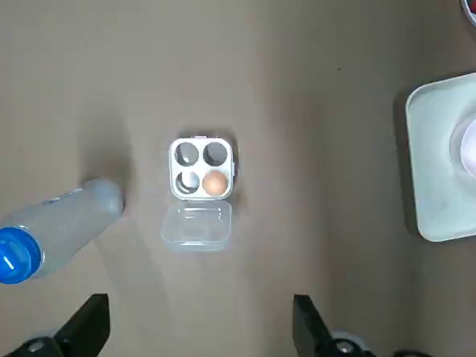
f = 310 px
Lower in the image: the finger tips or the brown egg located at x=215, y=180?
The finger tips
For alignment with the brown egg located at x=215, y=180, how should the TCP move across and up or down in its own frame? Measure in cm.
Left: 0.5 cm, then up: 3.3 cm
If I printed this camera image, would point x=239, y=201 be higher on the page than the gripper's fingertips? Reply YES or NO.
YES
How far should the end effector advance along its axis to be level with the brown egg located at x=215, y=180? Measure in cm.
About 35.7 cm
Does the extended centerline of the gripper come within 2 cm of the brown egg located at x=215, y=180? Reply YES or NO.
NO
